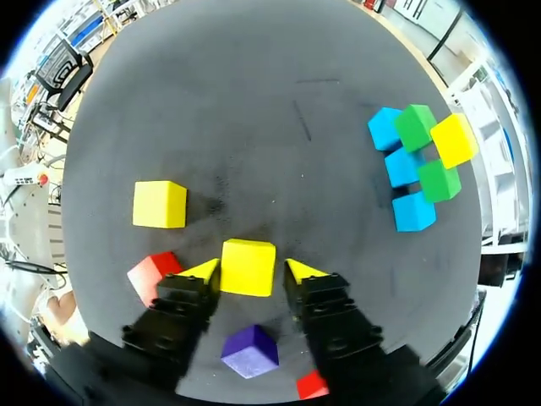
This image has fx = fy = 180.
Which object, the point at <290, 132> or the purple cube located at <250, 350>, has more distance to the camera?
point at <290, 132>
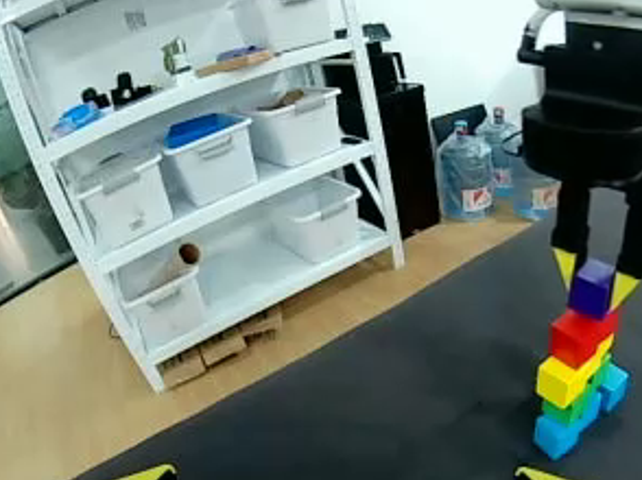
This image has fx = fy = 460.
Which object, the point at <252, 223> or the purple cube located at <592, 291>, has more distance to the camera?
point at <252, 223>
